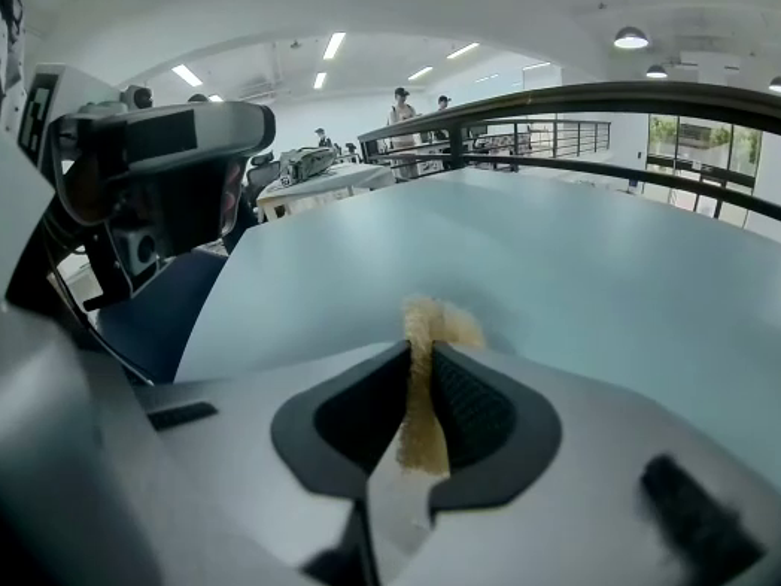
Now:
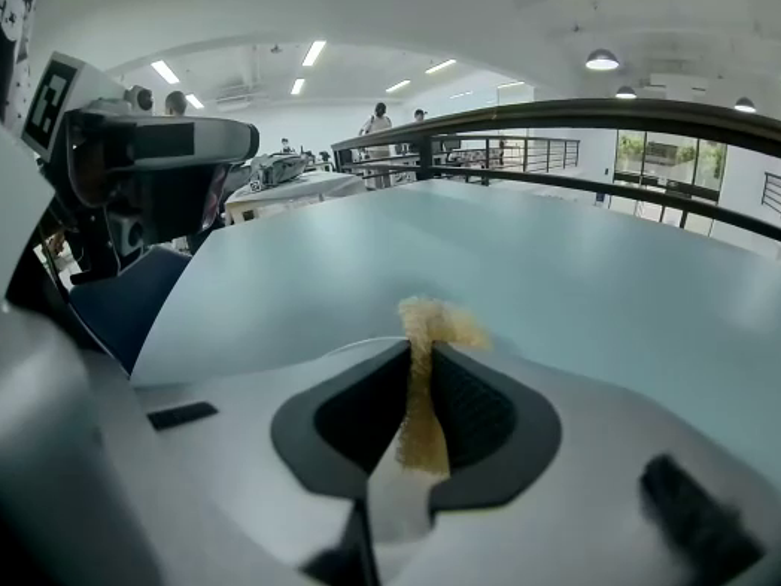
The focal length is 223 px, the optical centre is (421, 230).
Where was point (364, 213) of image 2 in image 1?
[392, 206]
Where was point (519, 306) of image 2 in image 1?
[567, 312]
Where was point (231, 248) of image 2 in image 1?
[263, 247]
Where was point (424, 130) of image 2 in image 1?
[451, 117]
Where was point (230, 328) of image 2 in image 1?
[263, 334]
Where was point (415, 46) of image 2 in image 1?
[435, 32]
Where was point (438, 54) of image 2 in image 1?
[460, 38]
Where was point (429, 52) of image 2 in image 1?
[451, 37]
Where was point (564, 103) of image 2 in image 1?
[600, 85]
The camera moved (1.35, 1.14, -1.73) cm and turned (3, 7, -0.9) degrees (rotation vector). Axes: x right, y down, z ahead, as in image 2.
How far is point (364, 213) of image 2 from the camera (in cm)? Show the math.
In image 1: (392, 206)
Lens distortion: small
With the camera's turn undone = (392, 206) rotated by (-3, -7, 0.9) degrees = (364, 217)
Shift in y = 217 - 213 = 4 px, too small to triangulate
Depth by eye ~ 53.9 cm
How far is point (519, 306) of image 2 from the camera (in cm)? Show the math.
In image 1: (567, 312)
Lens distortion: too large to triangulate
Depth by eye ~ 20.4 cm
